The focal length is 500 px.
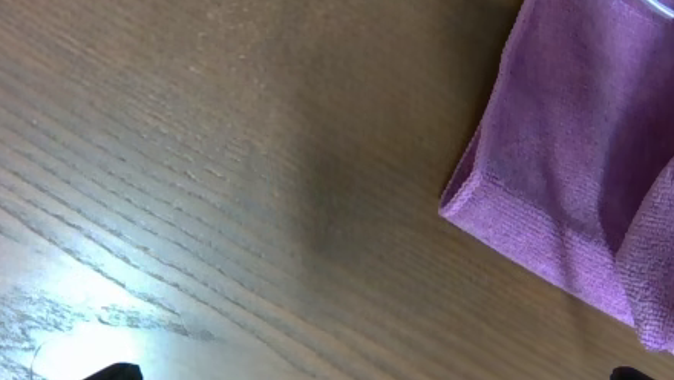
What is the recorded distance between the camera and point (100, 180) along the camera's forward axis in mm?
205

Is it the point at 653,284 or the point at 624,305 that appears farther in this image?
the point at 624,305

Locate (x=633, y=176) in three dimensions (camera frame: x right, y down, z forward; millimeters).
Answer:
(131, -6, 211)

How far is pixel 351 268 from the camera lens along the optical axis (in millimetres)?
218

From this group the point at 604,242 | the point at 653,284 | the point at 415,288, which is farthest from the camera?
the point at 415,288

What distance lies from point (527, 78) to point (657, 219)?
0.078 metres

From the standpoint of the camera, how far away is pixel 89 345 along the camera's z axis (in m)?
0.206

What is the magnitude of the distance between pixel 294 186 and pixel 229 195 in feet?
0.090

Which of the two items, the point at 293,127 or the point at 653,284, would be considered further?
the point at 293,127

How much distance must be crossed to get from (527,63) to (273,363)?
16.8cm

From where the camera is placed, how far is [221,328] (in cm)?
21.2

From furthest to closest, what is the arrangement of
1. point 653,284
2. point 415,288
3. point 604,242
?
1. point 415,288
2. point 604,242
3. point 653,284

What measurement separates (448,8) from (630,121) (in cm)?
9.5

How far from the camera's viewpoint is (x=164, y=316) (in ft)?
0.686

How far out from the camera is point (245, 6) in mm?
211

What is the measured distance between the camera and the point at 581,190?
202 mm

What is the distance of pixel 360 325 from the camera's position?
219 mm

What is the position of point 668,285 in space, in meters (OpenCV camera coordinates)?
(0.113, 0.033, 0.160)

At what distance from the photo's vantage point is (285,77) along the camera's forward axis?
21.3 cm

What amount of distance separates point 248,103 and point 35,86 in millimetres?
81

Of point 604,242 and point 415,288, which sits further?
point 415,288

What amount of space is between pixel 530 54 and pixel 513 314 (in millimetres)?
118

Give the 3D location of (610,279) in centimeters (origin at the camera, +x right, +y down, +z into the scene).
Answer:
(11.8, 3.9, 20.5)
